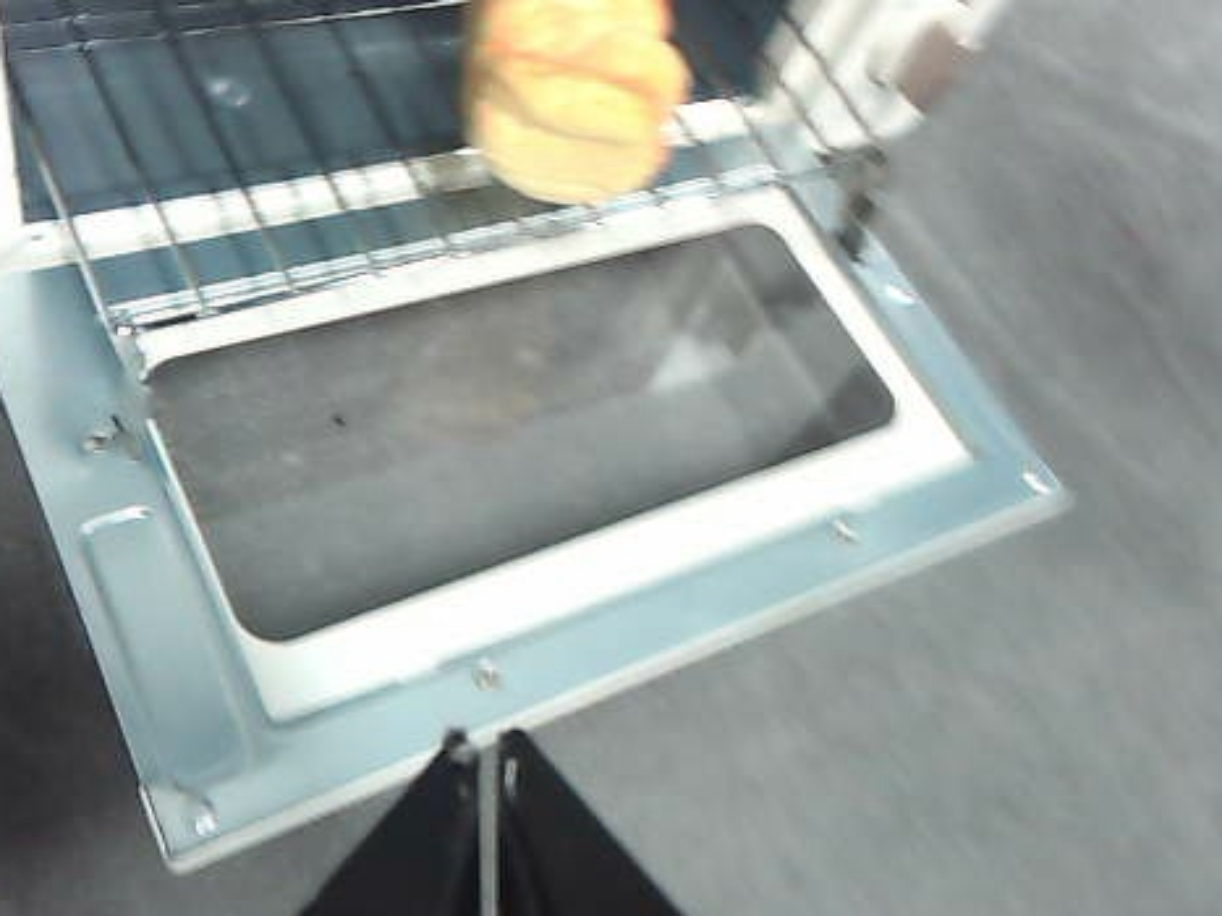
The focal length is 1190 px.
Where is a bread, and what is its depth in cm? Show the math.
Position in the image: (579, 82)
Edge pixels: (470, 23), (666, 34)
Size in the image = √((666 − 470)² + (34 − 23)²) = 196 px
Real size ≈ 5.5 cm
Depth = focal length × real size ÷ size in the image = 1190 × 5.5 ÷ 196 = 33.4 cm
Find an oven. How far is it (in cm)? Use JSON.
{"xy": [409, 454], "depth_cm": 37.2}
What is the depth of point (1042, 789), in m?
0.369
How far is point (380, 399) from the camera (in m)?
0.380
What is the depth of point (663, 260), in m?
0.443
